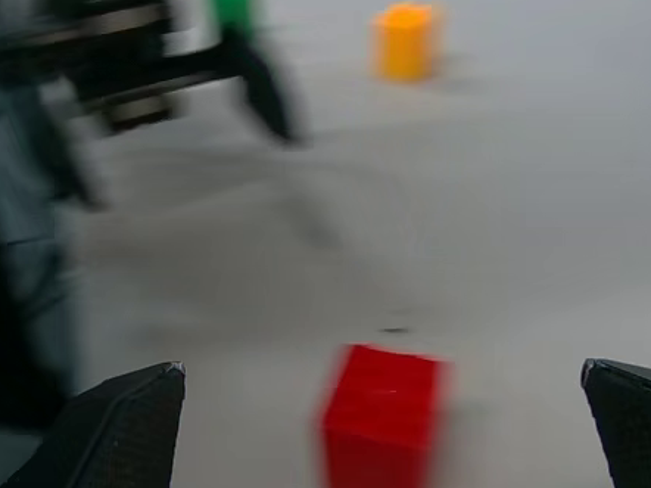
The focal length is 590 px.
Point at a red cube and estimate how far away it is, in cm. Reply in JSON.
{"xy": [379, 425], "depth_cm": 14.7}
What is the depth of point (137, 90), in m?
0.25
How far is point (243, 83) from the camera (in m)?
0.23
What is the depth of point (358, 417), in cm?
14.9
